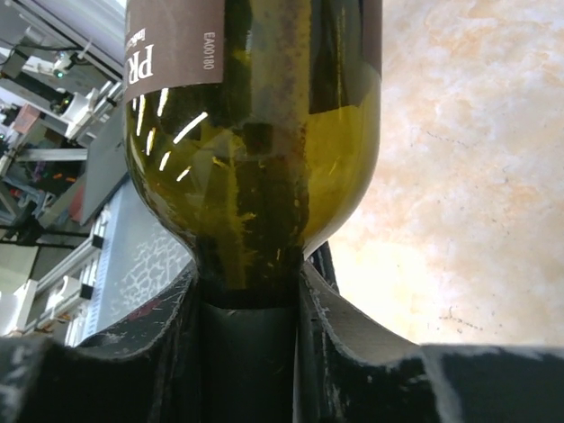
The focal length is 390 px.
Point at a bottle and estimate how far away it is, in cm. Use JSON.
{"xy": [253, 67], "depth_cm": 9.3}
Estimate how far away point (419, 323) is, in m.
0.315
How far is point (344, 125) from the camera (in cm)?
10.1
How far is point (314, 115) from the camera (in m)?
0.097
